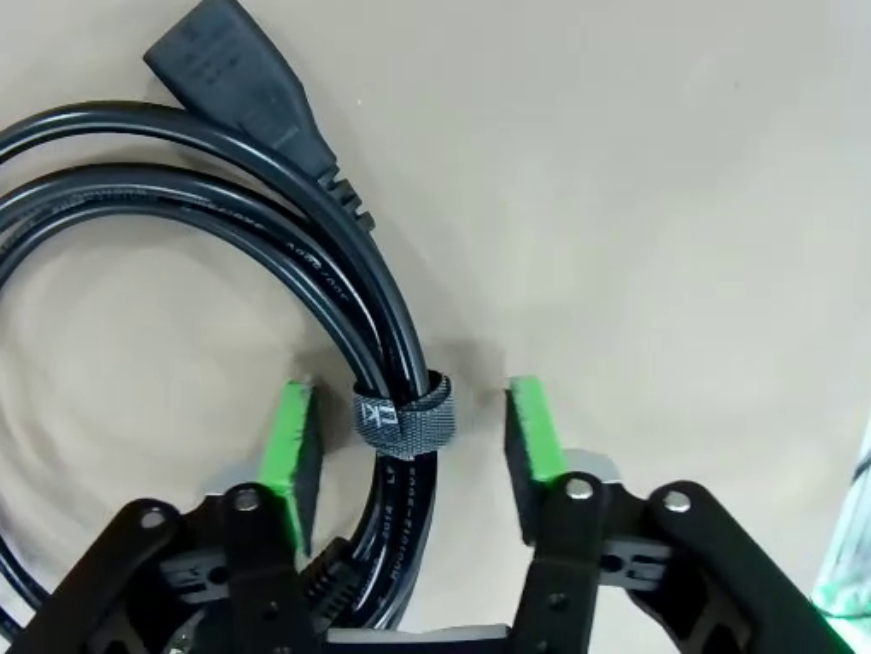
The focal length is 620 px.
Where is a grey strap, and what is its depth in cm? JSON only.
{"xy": [403, 419], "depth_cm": 12.7}
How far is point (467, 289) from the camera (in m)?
0.15
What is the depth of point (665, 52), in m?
0.15
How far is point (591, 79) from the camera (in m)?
0.15
